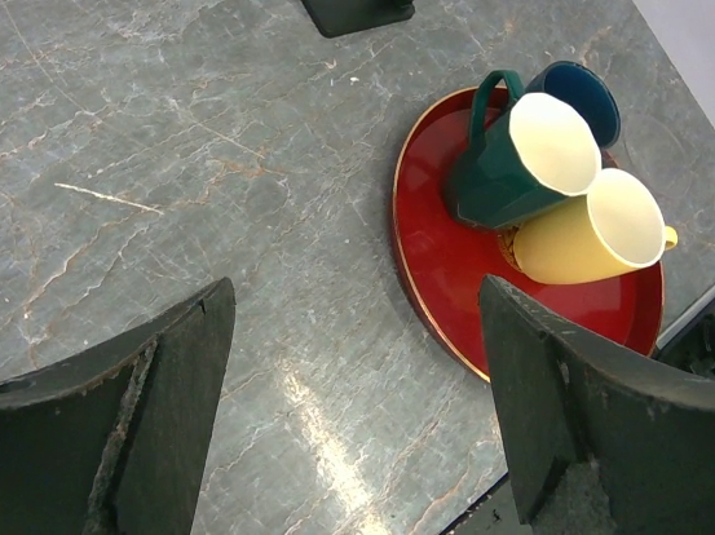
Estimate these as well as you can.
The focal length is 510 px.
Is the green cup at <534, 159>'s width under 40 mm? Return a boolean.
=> false
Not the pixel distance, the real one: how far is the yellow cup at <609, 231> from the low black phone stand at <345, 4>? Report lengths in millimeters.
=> 310
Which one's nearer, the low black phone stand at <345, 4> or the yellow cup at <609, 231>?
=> yellow cup
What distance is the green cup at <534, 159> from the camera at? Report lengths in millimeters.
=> 351
